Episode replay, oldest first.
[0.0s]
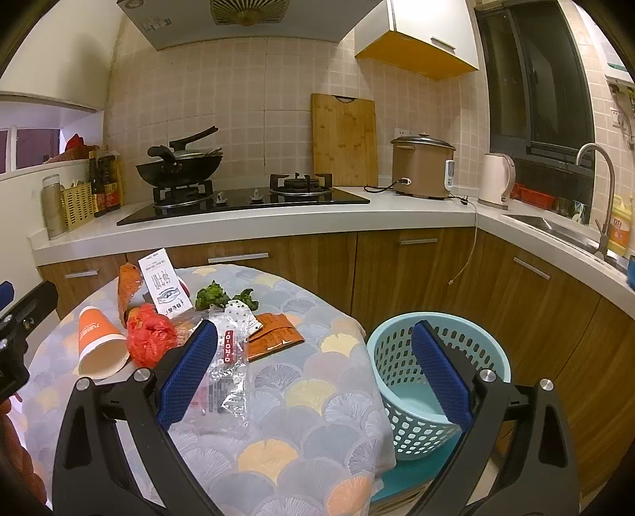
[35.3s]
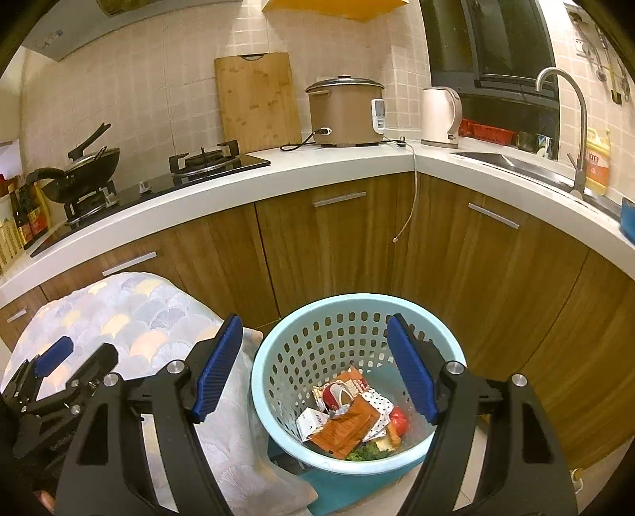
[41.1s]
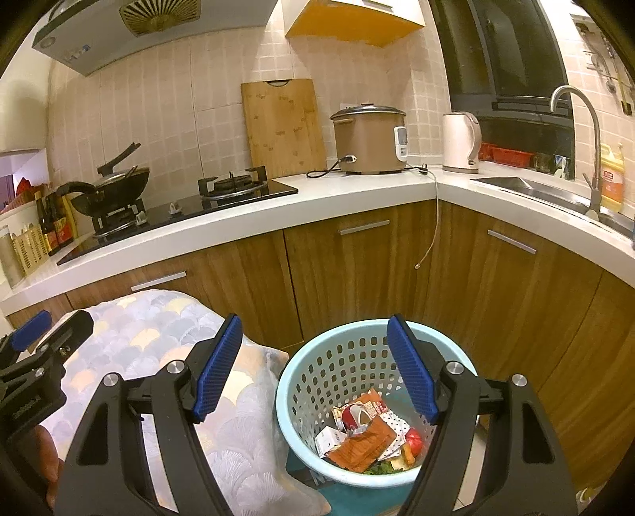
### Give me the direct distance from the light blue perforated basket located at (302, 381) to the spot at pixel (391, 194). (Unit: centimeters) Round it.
47 cm.

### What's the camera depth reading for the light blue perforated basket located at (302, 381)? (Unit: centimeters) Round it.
33 cm.

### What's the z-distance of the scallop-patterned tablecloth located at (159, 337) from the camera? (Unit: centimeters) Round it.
31 cm.

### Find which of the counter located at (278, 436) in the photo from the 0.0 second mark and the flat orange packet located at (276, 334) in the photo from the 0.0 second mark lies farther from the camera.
The flat orange packet.

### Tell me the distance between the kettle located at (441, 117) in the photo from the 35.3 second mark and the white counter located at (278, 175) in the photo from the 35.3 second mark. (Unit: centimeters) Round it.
68 cm.

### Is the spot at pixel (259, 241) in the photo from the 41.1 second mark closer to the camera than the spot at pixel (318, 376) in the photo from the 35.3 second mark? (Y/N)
N.

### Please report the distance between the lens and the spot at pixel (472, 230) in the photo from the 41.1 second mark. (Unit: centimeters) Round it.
54 cm.

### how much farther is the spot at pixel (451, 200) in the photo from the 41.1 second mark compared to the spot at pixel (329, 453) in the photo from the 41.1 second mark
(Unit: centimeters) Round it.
29 cm.

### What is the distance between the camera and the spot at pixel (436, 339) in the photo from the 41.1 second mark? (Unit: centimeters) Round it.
33 cm.

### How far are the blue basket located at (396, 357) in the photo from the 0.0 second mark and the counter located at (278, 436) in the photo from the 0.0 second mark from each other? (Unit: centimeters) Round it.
36 cm.

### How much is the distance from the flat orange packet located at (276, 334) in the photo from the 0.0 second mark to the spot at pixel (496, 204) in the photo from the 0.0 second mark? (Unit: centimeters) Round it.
103 cm.

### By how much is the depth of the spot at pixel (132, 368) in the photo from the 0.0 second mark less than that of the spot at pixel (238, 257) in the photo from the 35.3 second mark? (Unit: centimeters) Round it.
28 cm.

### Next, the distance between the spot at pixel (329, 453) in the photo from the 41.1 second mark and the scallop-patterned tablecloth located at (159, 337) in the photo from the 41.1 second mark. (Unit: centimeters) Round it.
32 cm.

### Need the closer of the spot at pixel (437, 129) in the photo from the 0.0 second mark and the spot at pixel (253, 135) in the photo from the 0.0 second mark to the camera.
The spot at pixel (253, 135) in the photo from the 0.0 second mark.

